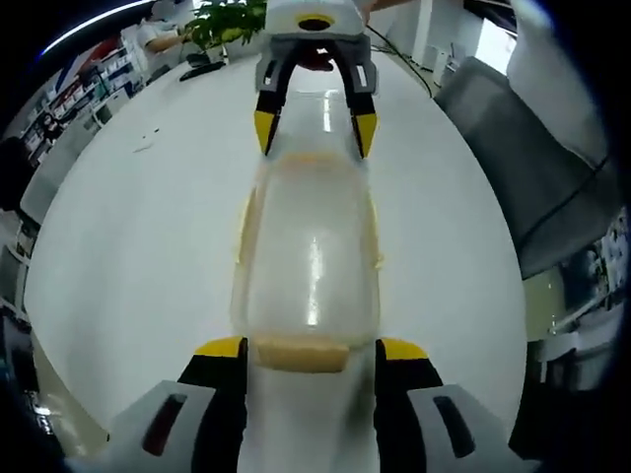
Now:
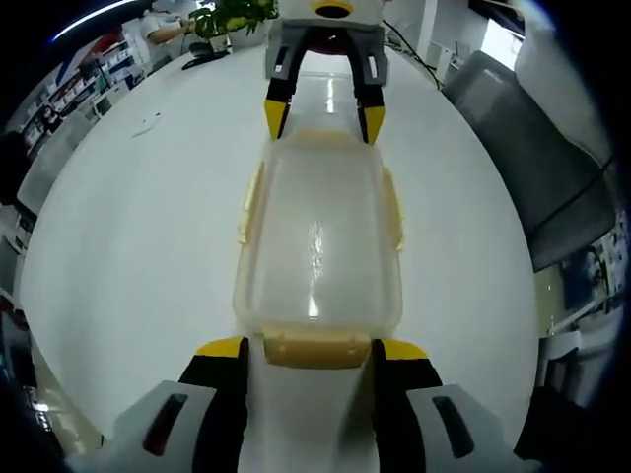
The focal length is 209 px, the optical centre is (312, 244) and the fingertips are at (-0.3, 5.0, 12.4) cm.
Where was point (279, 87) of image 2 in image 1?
[268, 99]
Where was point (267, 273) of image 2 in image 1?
[260, 292]
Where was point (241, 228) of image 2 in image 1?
[234, 249]
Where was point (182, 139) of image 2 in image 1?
[181, 156]
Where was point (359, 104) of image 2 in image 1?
[352, 114]
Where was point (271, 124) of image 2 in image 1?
[261, 137]
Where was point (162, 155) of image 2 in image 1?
[162, 172]
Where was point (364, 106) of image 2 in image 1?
[356, 114]
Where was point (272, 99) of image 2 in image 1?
[261, 110]
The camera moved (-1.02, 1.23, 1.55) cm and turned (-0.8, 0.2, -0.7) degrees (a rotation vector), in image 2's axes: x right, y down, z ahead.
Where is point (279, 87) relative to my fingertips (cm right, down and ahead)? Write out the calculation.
Same point in image 1: (268, 99)
Lens distortion: too large to triangulate
Depth: about 14.0 cm
Right of the camera: about -2.8 cm
Down from the camera: about -13.4 cm
From the fingertips = (right, down, depth) - fingertips = (-2.8, -13.4, 14.0) - (-0.3, 5.0, 12.4) = (-2.5, -18.4, 1.6) cm
Between the fingers? no
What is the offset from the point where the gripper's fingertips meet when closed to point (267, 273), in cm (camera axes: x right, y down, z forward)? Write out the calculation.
Same point in image 1: (260, 292)
Lens distortion: too large to triangulate
Depth: about 14.1 cm
Right of the camera = (x - centre x) * depth / focal length = (267 - 312) * 14.1 / 209 = -3.0 cm
Down from the camera = (y - centre y) * depth / focal length = (273 - 244) * 14.1 / 209 = 2.0 cm
From the fingertips = (right, down, depth) - fingertips = (-3.0, 2.0, 14.1) - (-0.3, 5.0, 12.4) = (-2.7, -3.0, 1.7) cm
Between the fingers? no
